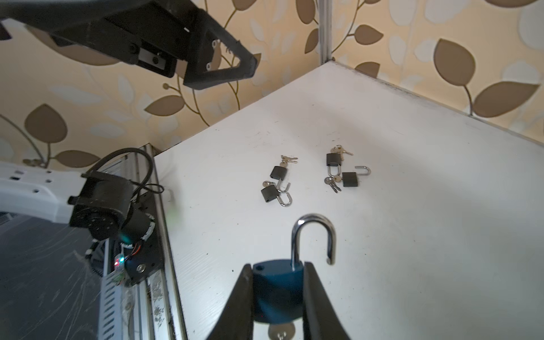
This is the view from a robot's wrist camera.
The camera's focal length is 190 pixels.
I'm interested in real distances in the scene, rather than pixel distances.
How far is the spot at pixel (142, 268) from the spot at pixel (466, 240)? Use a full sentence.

The estimated distance from the spot at pixel (466, 240) to the spot at pixel (142, 268) is 55.8 cm.

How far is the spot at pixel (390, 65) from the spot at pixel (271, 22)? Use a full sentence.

The estimated distance from the spot at pixel (271, 22) to the spot at pixel (390, 65) is 39.9 cm.

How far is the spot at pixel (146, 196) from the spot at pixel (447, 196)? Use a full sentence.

The estimated distance from the spot at pixel (447, 196) to the spot at pixel (146, 196) is 65.0 cm.

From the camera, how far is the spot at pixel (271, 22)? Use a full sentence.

In this image, the depth of the spot at pixel (271, 22) is roughly 62.4 cm.

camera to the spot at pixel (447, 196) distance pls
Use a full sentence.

The spot at pixel (447, 196) lies at roughly 34.8 cm from the camera.

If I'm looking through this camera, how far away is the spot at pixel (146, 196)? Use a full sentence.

From the lens, the spot at pixel (146, 196) is about 47.3 cm away.

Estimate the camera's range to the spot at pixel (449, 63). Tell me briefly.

The depth of the spot at pixel (449, 63) is 46.0 cm.

